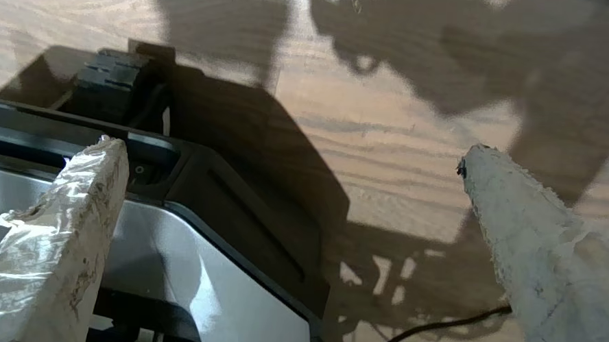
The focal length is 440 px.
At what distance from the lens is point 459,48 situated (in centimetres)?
46.8

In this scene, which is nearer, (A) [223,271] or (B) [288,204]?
(A) [223,271]

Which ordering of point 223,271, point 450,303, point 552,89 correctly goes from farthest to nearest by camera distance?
1. point 450,303
2. point 552,89
3. point 223,271

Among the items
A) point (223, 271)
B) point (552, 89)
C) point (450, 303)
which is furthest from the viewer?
point (450, 303)

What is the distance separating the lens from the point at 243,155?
0.550 metres

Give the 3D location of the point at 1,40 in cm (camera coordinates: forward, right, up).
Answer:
(51.2, -37.8, 16.3)

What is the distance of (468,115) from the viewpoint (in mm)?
504

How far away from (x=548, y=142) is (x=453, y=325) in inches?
11.86

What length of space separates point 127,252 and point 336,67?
0.302 m

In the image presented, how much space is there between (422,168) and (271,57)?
0.727ft

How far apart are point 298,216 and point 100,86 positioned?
0.268 metres

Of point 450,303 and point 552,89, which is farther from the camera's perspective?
point 450,303

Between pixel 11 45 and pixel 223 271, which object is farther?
pixel 11 45

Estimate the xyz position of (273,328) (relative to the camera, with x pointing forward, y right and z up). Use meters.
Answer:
(0.333, -0.024, -0.122)

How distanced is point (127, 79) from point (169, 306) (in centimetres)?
20.6

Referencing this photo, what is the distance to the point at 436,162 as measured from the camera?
537mm

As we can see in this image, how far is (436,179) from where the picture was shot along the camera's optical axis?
1.801 ft

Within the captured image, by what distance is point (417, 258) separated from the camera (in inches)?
23.97

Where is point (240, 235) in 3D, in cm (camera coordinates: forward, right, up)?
(31.6, -4.7, -4.7)

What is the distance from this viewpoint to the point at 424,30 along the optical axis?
463 millimetres

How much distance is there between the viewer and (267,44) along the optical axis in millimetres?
483

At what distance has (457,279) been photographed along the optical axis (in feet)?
2.036

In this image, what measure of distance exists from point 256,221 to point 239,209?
1.9 centimetres
